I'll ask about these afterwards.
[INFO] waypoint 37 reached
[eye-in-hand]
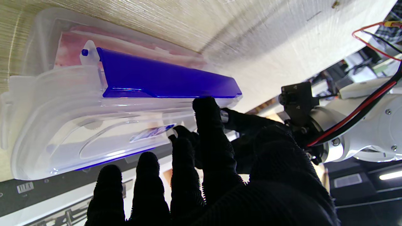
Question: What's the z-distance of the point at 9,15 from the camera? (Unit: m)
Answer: 0.095m.

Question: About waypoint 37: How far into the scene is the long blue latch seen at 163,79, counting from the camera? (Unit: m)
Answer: 0.118m.

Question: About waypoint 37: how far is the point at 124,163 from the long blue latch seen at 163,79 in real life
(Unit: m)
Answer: 0.522m.

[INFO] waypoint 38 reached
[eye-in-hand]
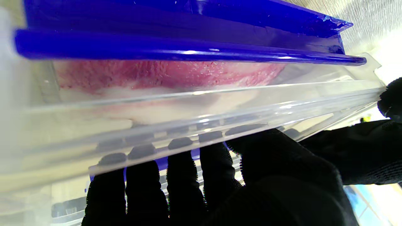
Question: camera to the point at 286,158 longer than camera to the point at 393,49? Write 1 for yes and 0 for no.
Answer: 0

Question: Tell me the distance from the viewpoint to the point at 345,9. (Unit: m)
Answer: 0.129m.

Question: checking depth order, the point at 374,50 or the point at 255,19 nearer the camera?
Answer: The point at 255,19.

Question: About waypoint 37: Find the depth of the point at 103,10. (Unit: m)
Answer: 0.117m.

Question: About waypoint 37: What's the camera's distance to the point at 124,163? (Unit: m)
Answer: 0.559m.

